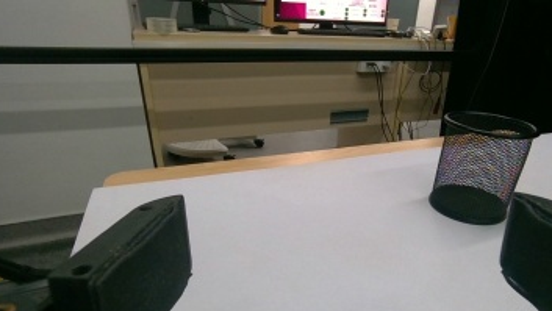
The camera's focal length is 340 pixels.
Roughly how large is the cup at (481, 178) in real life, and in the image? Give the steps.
Actual size ≈ 12.4 cm
Endpoints: (473, 222), (493, 114)
Size in the image = √((493 − 473)² + (222 − 114)²) = 110 px
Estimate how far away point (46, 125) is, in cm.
119.1
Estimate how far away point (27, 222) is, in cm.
129.8
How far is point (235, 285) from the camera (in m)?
0.259
